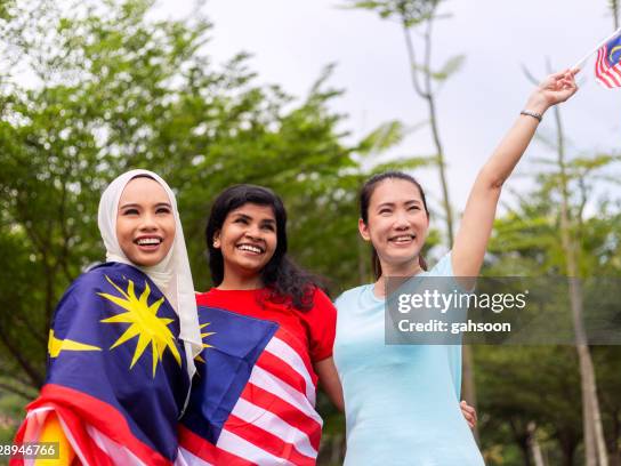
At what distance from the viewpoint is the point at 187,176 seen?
10.7m

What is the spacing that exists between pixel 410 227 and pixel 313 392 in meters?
0.89

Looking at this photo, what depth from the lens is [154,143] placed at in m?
10.4

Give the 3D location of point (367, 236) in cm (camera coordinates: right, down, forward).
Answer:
(21, 1, 299)

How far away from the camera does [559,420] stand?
22.2 metres

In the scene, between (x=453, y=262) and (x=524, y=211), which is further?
(x=524, y=211)

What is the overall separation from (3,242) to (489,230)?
8.77m

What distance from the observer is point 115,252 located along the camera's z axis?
10.1 feet

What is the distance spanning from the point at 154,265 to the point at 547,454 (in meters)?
40.9

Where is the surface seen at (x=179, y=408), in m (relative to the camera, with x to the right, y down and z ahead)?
(-0.50, 0.67, 3.06)

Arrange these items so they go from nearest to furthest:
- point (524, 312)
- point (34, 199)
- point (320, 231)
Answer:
point (524, 312)
point (34, 199)
point (320, 231)

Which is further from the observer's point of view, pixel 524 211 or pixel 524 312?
pixel 524 211

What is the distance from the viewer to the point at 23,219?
9738 millimetres

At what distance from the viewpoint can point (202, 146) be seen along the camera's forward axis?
11147mm

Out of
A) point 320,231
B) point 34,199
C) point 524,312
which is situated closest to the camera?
point 524,312

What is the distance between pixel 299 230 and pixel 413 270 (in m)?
10.9

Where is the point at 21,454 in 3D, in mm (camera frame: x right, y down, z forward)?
(-949, 725, 2645)

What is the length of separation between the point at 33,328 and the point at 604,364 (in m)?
14.1

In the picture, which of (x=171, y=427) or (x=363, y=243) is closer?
(x=171, y=427)

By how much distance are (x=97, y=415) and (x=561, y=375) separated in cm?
1914

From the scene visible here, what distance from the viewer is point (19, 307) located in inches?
416

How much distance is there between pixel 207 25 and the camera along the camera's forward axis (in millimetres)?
10599

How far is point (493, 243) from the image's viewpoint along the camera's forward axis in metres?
15.7
